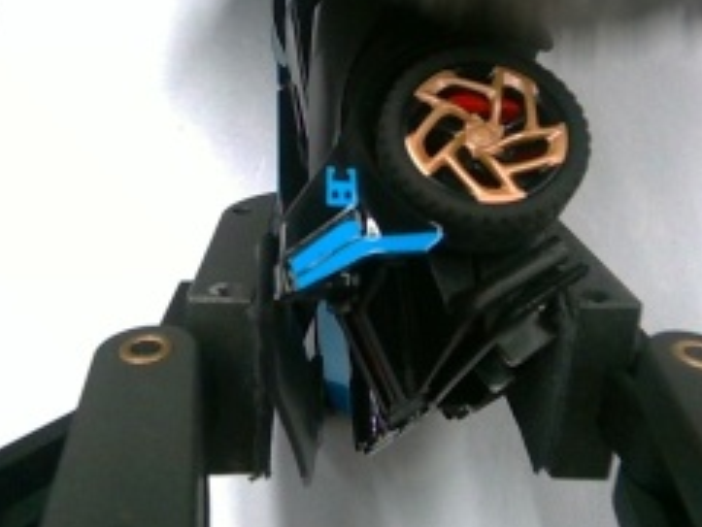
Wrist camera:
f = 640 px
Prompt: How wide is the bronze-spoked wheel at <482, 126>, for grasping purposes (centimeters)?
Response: The physical width of the bronze-spoked wheel at <482, 126> comes out to 2.3 centimeters.

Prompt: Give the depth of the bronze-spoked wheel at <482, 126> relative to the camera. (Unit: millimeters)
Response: The bronze-spoked wheel at <482, 126> sits 70 millimeters from the camera.

